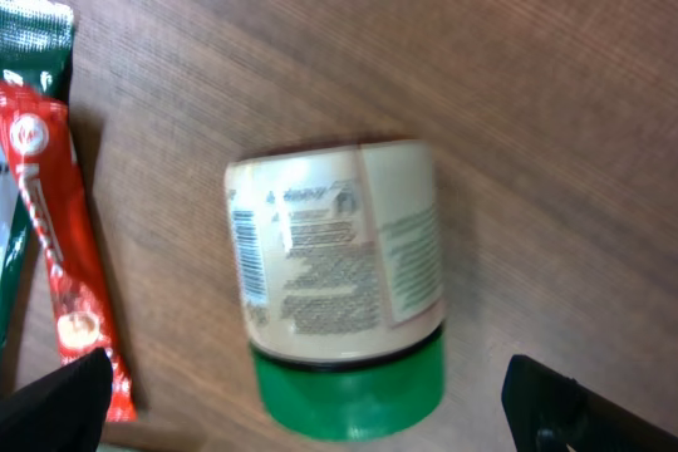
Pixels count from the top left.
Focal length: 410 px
- What is the forward (approach-axis) distance from the jaw tips to the green cap? Use meters.
- 0.014 m
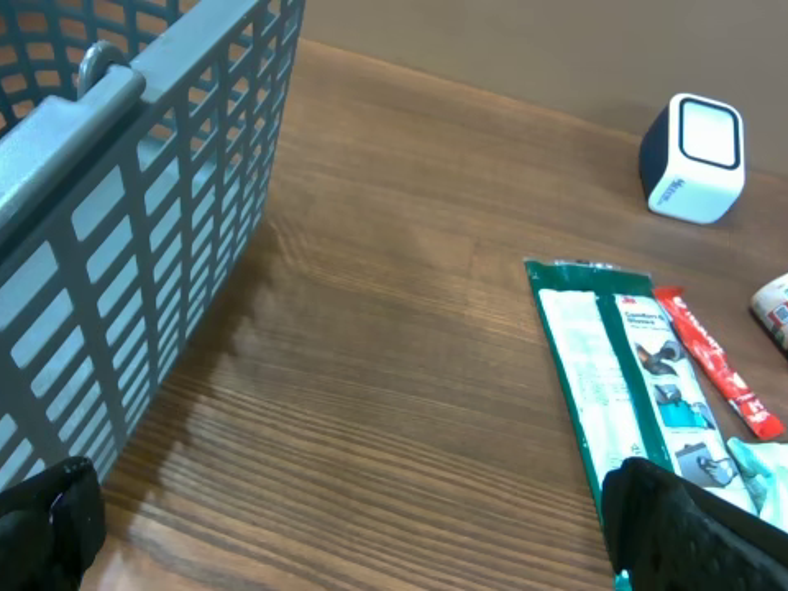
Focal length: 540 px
- What is the forward (approach-axis) distance from the jaw tips to the green packet?
[A] 0.275 m [B] 0.570 m
- A
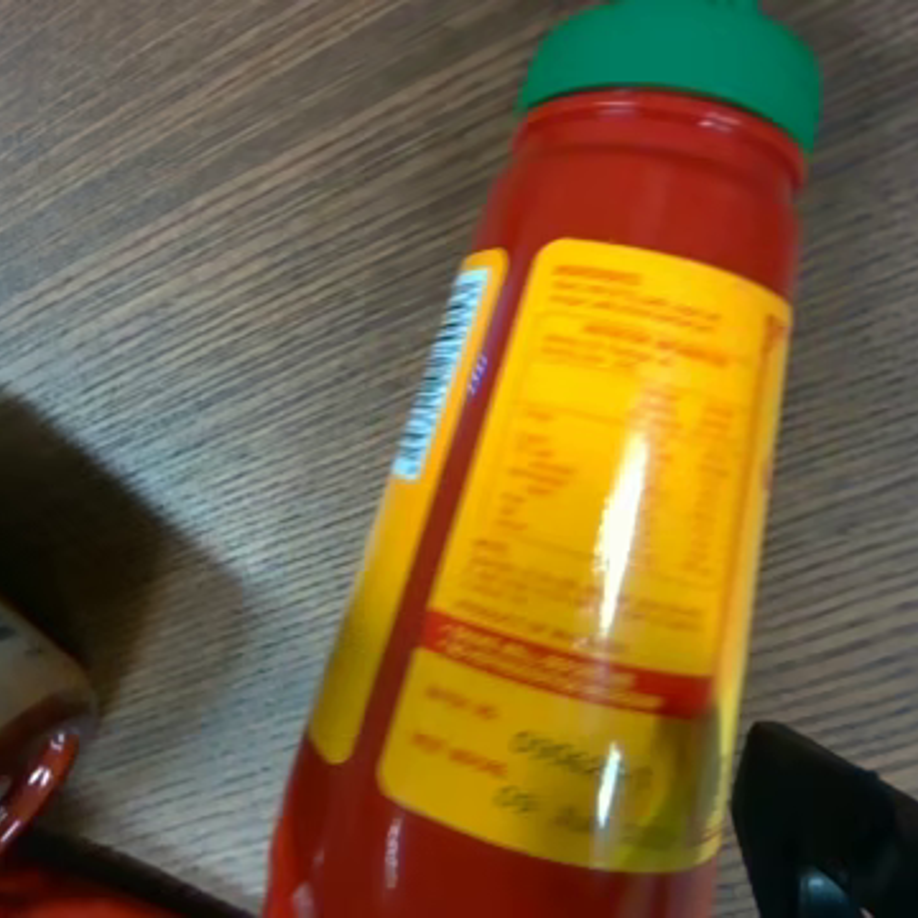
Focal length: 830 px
- What is the forward (approach-axis) distance from the jaw tips to the green cap at [707, 49]?
[A] 0.083 m [B] 0.045 m
- B
